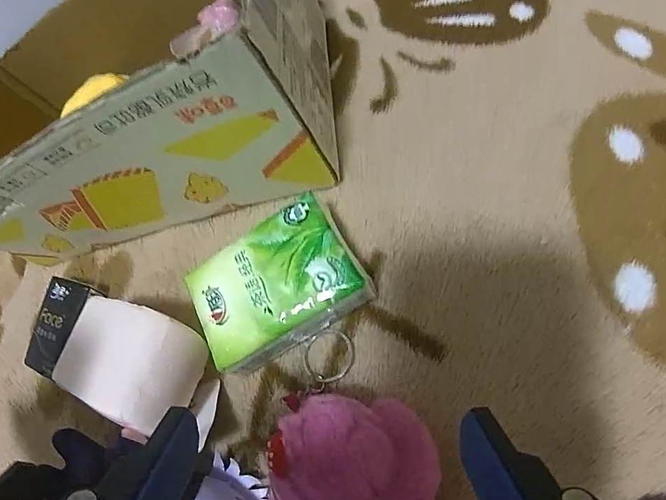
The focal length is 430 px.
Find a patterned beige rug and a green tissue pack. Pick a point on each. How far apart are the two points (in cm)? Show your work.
Patterned beige rug: pixel (610, 194), depth ≈ 16.8 cm
Green tissue pack: pixel (289, 279), depth ≈ 17.8 cm
Difference in the image plane ≈ 15.6 cm
Depth difference = 17.8 − 16.8 = 1.0 cm
Distance = √(difference in the image plane² + depth difference²) = √(15.6² + 1.0²) = 15.6 cm
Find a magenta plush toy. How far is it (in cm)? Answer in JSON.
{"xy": [355, 471], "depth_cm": 13.2}
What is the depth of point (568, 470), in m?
0.147
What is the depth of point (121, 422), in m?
0.160
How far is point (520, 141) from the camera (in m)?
0.190
